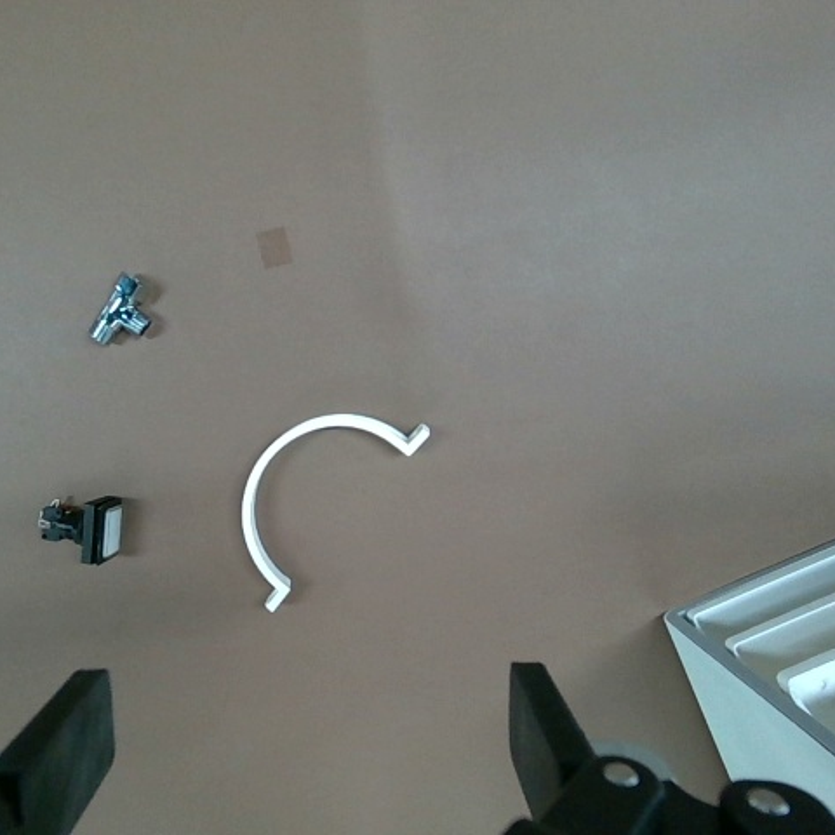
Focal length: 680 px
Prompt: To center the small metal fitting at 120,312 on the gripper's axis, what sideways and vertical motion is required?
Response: It's 17.7 cm to the left and 11.9 cm up.

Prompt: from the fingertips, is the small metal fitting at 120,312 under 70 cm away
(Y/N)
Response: Y

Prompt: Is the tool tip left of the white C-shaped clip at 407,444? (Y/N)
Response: Y

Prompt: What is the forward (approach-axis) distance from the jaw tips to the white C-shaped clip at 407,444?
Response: 38.8 cm in the pointing direction.

